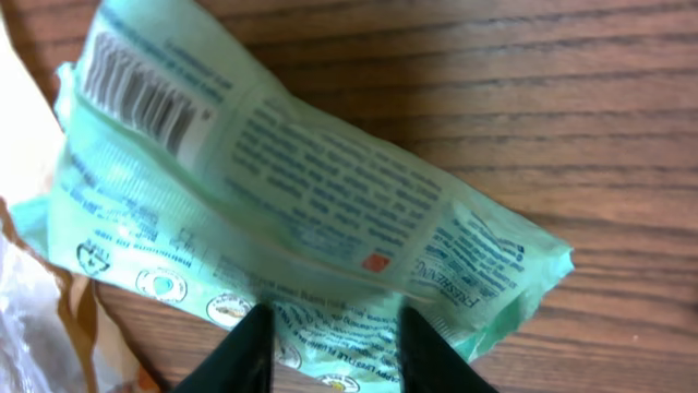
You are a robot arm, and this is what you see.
1. From the camera's view, which way should the gripper move to get away from the barcode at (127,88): right or left?
right
2. Suppose the picture were reflected as in a mirror. Where would the barcode sit relative to the gripper, right or left?
right
